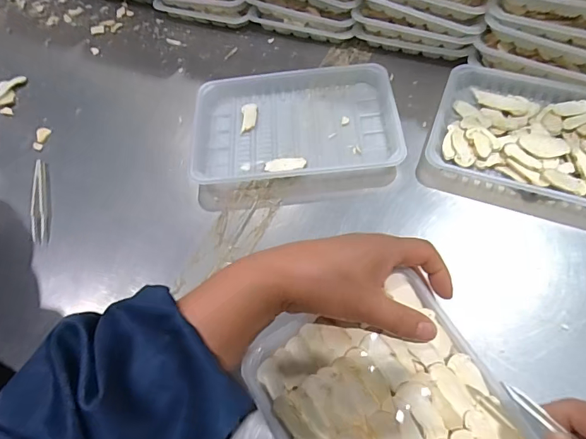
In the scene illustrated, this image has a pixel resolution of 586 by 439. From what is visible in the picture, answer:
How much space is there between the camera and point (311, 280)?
285 millimetres

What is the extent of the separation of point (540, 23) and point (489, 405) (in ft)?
1.311

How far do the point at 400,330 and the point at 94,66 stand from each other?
555 millimetres

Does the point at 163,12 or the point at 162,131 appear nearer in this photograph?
the point at 162,131

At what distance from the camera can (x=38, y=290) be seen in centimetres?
43.2

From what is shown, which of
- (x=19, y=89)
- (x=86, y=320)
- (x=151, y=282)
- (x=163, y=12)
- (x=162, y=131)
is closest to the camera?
(x=86, y=320)

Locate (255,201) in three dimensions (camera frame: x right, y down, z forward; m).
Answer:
(-0.040, -0.020, 0.463)

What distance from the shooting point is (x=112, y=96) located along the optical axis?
0.576m

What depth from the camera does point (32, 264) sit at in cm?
44.9

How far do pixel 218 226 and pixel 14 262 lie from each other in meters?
0.208

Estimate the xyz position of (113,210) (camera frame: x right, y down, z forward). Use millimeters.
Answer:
(-194, -10, 471)

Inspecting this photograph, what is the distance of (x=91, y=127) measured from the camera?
0.547 m

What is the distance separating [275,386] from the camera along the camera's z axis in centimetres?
32.6

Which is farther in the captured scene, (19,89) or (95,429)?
(19,89)

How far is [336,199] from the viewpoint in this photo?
1.486 ft

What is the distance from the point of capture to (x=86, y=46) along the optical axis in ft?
2.081

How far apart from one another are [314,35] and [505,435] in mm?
515

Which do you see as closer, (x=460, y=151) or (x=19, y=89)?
(x=460, y=151)

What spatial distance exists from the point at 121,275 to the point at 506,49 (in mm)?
495

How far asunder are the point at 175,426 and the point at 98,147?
0.375 meters

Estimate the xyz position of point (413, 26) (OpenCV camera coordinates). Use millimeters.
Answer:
(152, -242, 520)

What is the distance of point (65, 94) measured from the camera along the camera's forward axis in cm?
58.2

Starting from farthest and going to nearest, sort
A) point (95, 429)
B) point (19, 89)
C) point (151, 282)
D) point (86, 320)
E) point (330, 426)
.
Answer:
point (19, 89), point (151, 282), point (330, 426), point (86, 320), point (95, 429)
